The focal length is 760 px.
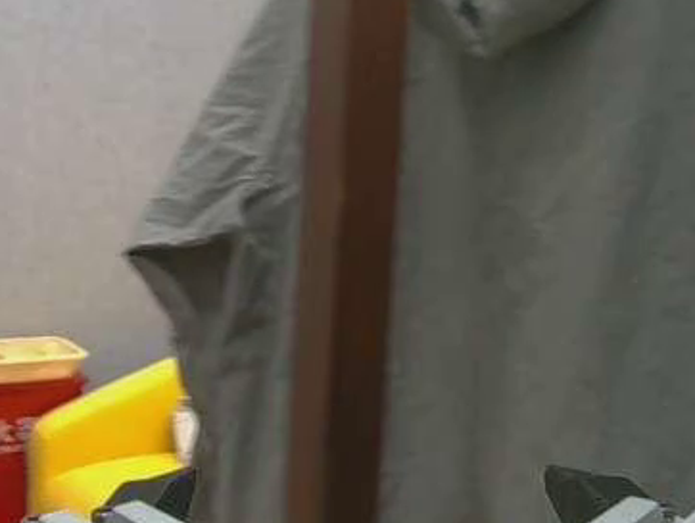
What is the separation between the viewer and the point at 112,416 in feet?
5.404

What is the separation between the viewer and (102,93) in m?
1.892

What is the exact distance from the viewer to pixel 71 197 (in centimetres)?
186.6

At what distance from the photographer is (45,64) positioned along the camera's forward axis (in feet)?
5.897

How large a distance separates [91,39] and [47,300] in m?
0.647

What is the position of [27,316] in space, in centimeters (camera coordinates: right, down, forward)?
(-77.8, 13.4, 182.2)

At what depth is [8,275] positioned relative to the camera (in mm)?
1787

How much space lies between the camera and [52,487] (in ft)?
5.174

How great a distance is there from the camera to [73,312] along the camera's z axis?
1.890 m

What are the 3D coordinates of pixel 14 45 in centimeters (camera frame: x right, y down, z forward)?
(-76.5, -49.5, 175.0)

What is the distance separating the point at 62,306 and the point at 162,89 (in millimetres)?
614

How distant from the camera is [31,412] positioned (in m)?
1.651

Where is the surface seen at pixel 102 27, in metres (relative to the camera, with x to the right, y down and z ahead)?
(-0.600, -0.570, 1.877)

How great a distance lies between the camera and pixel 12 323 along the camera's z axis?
180.2 cm
